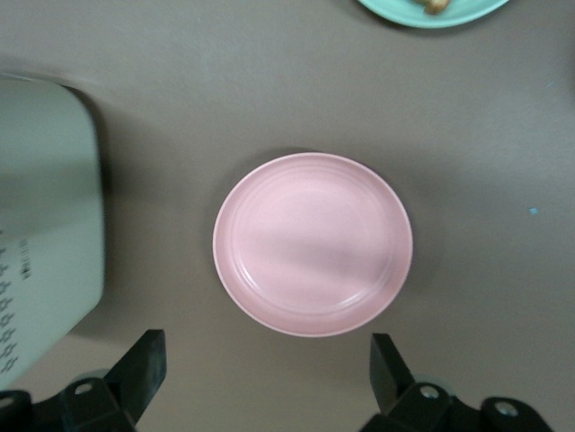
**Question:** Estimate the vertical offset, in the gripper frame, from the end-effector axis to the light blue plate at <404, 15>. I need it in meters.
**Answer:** up by 0.221 meters

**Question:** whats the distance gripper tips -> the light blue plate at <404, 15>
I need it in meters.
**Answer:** 0.284 meters

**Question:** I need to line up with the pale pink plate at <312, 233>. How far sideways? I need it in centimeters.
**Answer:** right by 3.3 centimeters

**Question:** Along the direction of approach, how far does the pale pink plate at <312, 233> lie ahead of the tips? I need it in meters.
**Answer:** 0.206 meters

